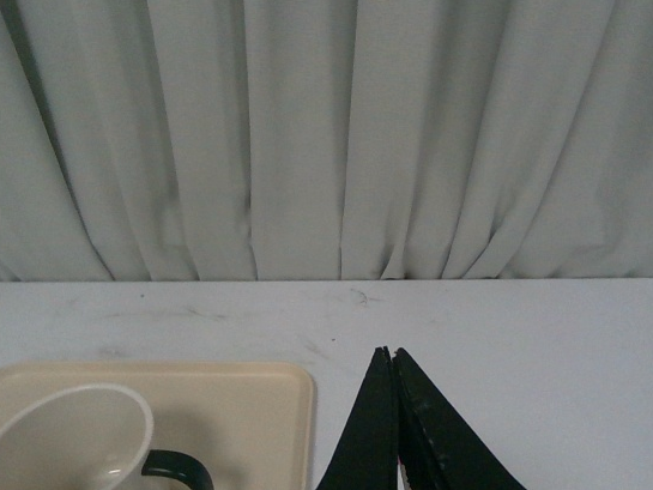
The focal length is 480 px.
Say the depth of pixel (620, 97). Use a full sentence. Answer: Relative to the camera, pixel (620, 97) sits at a depth of 0.435 m.
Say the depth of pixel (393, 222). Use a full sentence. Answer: Relative to the camera, pixel (393, 222) sits at a depth of 0.510 m.
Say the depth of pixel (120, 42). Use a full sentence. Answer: Relative to the camera, pixel (120, 42) sits at a depth of 0.412 m.
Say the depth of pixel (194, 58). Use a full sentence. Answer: Relative to the camera, pixel (194, 58) sits at a depth of 0.414 m.
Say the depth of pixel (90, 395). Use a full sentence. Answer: Relative to the camera, pixel (90, 395) sits at a depth of 0.316 m.
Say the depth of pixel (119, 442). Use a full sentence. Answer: Relative to the camera, pixel (119, 442) sits at a depth of 0.344 m.
